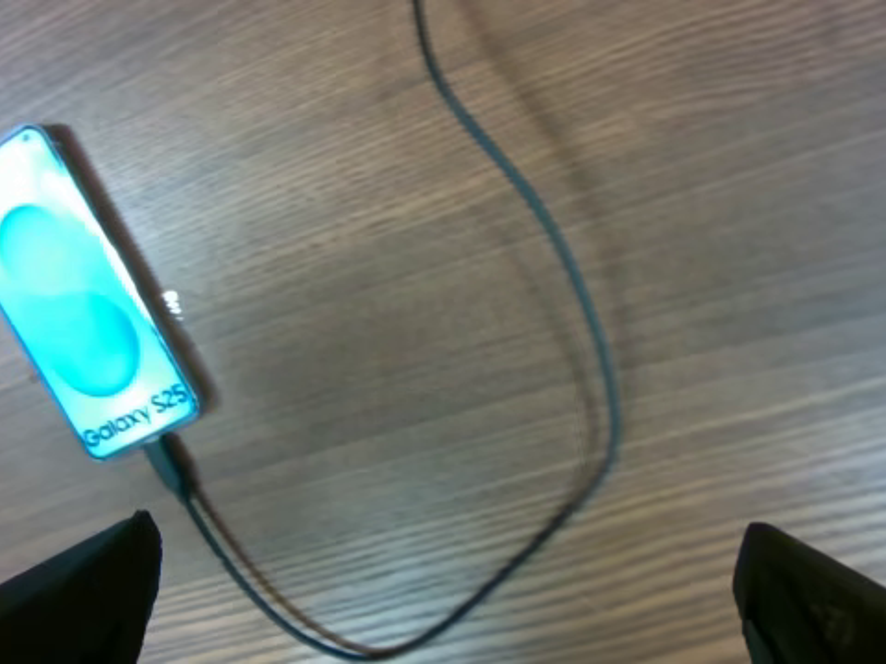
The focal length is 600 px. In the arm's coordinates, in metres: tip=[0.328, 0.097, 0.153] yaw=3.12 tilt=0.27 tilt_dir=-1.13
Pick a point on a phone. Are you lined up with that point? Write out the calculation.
Phone: at (13, 203)
Where the gripper would land: (498, 341)
Gap right in the image: about -0.219 m
Gap up in the image: about 0.057 m
Image right, in the arm's axes = (cos(yaw), sin(yaw)) = (cos(3.12), sin(3.12)) = (-1.000, 0.022)
Image up, in the arm's axes = (-sin(yaw), cos(yaw)) = (-0.022, -1.000)
Move = gap right * image right + gap up * image up = -0.219 * (-1.000, 0.022) + 0.057 * (-0.022, -1.000) = (0.218, -0.062) m
Goal = tip + move = (0.328, 0.097) + (0.218, -0.062) = (0.546, 0.035) m
Distance to move = sqrt(0.218^2 + (-0.062)^2) = 0.227 m
Lined up (within 0.02 m)? 0.227 >= 0.02, so no
